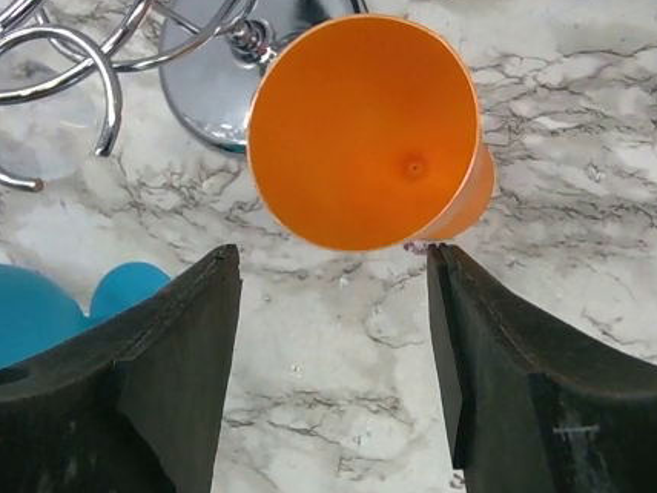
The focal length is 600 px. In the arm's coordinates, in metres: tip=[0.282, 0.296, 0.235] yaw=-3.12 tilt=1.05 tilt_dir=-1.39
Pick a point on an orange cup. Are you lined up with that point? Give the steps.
Orange cup: at (370, 157)
Where the gripper would land, going straight down: (454, 267)
Error right in the image ≈ -0.028 m
Error up in the image ≈ 0.053 m
Image right, in the arm's axes = (cos(yaw), sin(yaw)) = (cos(-3.12), sin(-3.12)) = (-1.000, -0.022)
Image up, in the arm's axes = (-sin(yaw), cos(yaw)) = (0.022, -1.000)
Move = error right × image right + error up × image up = -0.028 × (-1.000, -0.022) + 0.053 × (0.022, -1.000) = (0.029, -0.052) m
Target = tip + move = (0.282, 0.296) + (0.029, -0.052) = (0.311, 0.244) m
Distance to move = √(0.029² + (-0.052)²) = 0.060 m
Lined up (within 0.02 m)? 0.060 ≥ 0.02, so no
